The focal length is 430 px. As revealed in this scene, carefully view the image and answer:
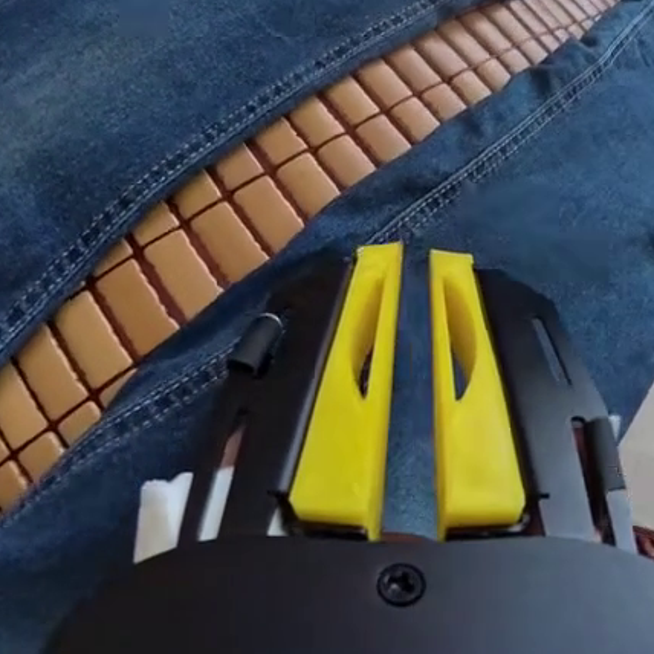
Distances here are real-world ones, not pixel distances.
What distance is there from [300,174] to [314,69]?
65 millimetres

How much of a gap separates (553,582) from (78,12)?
31.5 cm

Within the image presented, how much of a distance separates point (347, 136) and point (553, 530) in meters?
0.20

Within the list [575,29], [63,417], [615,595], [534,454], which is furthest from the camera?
[575,29]

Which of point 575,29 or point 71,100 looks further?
point 575,29

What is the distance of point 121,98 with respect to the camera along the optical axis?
0.620 feet

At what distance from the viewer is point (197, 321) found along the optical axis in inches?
6.96

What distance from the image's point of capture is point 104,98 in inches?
7.39

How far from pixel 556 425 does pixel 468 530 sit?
0.03m

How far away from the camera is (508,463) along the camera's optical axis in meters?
0.07

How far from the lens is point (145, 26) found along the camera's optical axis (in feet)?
0.65

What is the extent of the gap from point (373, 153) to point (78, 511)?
21.4 cm

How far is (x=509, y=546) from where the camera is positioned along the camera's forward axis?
0.05 meters

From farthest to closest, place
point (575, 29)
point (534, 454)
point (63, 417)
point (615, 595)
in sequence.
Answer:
point (575, 29) > point (63, 417) > point (534, 454) > point (615, 595)

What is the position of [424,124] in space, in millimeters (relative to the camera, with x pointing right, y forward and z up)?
(52, 220, 113)

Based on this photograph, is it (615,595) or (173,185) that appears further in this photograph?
(173,185)

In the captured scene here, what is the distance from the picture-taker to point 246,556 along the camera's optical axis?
0.06m

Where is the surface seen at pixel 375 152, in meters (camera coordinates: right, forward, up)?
(0.023, 0.213, 0.091)

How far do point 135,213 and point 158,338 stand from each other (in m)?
0.06

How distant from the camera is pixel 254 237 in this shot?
19.7 cm

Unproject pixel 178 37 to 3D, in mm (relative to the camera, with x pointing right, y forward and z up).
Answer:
(-90, 199, 153)

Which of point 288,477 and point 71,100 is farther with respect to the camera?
point 71,100

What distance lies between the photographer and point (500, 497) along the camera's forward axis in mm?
64
